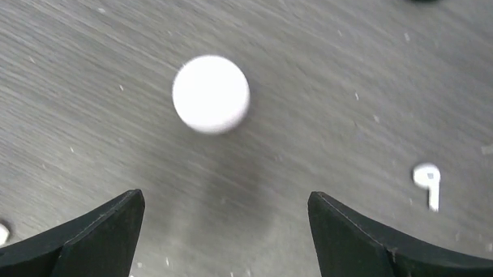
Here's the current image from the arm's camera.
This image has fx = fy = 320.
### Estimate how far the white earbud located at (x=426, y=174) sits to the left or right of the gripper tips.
5.6 inches to the right

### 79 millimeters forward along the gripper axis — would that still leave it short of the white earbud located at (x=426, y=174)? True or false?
False

